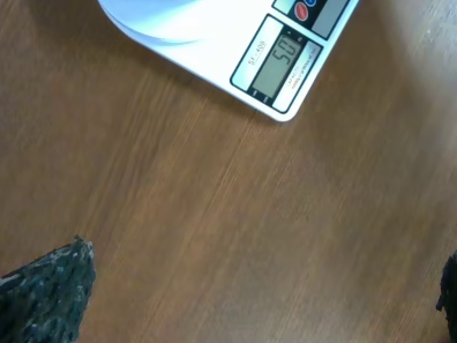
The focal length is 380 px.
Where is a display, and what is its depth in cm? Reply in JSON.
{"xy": [285, 52], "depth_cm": 31.8}
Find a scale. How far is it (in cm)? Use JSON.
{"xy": [252, 36], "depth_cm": 31.3}
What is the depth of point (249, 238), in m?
0.327
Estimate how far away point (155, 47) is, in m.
0.308
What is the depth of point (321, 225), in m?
0.329
